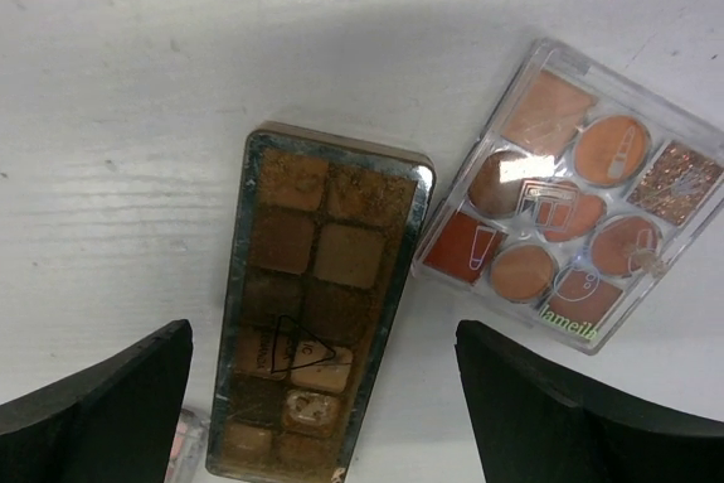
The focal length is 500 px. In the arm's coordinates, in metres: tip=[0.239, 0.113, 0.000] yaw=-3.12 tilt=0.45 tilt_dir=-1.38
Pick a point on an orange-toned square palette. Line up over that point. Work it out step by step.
Orange-toned square palette: pixel (574, 193)
Going straight down, the gripper lands at: (322, 325)
Offset right in the picture ~ 0.071 m
Offset up in the picture ~ 0.041 m
Picture right, in the arm's axes = (cos(yaw), sin(yaw)) = (cos(-3.12), sin(-3.12)) = (-1.000, -0.022)
Picture up, in the arm's axes = (-sin(yaw), cos(yaw)) = (0.022, -1.000)
Move = offset right * picture right + offset up * picture up = 0.071 * (-1.000, -0.022) + 0.041 * (0.022, -1.000) = (-0.070, -0.043) m
New position = tip + move = (0.239, 0.113) + (-0.070, -0.043) = (0.169, 0.070) m
Distance to move = sqrt((-0.070)**2 + (-0.043)**2) = 0.082 m
Lined up to begin with (within 0.02 m)? 0.082 >= 0.02, so no
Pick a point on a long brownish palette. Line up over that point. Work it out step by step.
Long brownish palette: pixel (319, 375)
Going straight down, the gripper lands at: (322, 325)
Offset right in the picture ~ -0.001 m
Offset up in the picture ~ -0.020 m
Picture right, in the arm's axes = (cos(yaw), sin(yaw)) = (cos(-3.12), sin(-3.12)) = (-1.000, -0.022)
Picture up, in the arm's axes = (-sin(yaw), cos(yaw)) = (0.022, -1.000)
Move = offset right * picture right + offset up * picture up = -0.001 * (-1.000, -0.022) + (-0.020) * (0.022, -1.000) = (0.001, 0.020) m
New position = tip + move = (0.239, 0.113) + (0.001, 0.020) = (0.240, 0.133) m
Distance to move = sqrt(0.001**2 + 0.020**2) = 0.02002 m
Lined up to begin with (within 0.02 m)? 0.02002 >= 0.02, so no
